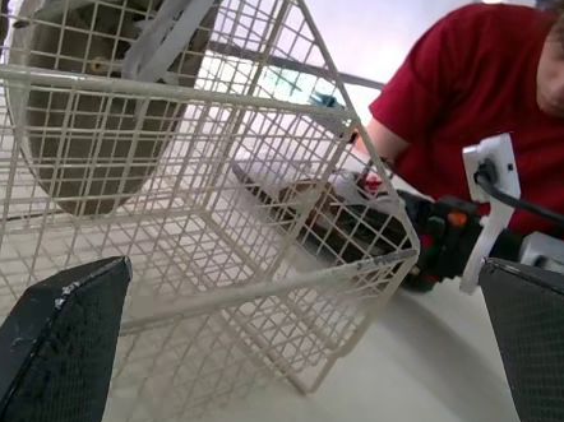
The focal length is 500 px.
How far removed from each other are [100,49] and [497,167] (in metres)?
0.29

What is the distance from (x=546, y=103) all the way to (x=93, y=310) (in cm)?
88.8

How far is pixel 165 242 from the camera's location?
0.36 meters

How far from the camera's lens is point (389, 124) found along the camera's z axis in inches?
37.93

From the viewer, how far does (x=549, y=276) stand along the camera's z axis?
0.09 meters

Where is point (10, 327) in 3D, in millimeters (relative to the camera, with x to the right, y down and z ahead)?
(-37, 16, 66)

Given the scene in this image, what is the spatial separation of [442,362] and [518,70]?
0.66 m

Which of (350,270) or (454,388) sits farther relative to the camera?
(454,388)

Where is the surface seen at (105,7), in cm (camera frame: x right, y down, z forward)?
(-7.7, -8.9, 22.1)

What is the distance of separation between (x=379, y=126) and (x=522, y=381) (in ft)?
3.02

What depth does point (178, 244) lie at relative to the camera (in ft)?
1.16

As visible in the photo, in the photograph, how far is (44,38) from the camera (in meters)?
0.22

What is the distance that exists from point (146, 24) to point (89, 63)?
31 millimetres

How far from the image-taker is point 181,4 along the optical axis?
8.44 inches

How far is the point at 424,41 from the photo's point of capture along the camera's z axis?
0.94 meters

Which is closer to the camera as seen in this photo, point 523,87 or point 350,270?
point 350,270

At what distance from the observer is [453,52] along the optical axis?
909 millimetres

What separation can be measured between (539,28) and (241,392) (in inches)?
33.61

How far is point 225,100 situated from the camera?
0.20 meters

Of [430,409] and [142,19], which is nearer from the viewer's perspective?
[142,19]

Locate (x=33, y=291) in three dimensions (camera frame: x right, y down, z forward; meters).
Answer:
(-0.037, 0.012, 0.074)

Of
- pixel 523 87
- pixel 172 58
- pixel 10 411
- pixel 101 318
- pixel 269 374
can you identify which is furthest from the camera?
pixel 523 87

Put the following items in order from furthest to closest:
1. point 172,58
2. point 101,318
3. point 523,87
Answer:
point 523,87 → point 172,58 → point 101,318
